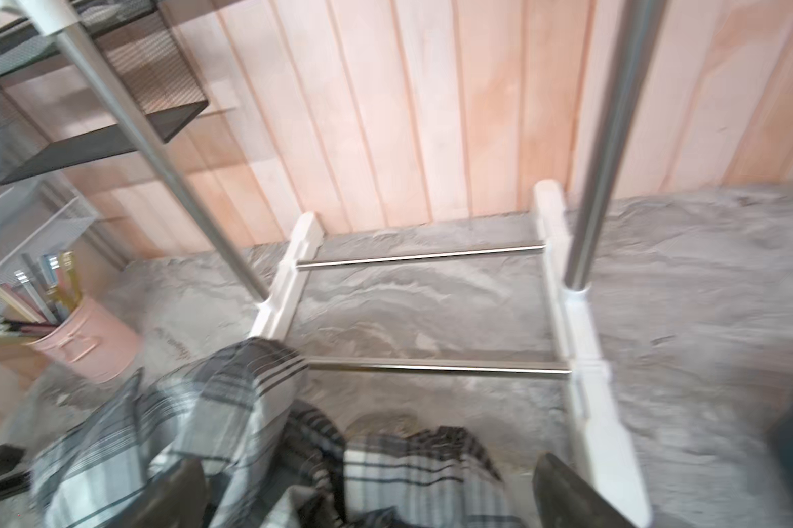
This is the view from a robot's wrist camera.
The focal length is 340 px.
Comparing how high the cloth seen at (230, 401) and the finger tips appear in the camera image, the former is higher.
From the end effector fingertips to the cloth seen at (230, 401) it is 15.0 cm.
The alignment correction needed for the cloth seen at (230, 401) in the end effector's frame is 9.0 cm to the left and 7.2 cm down.
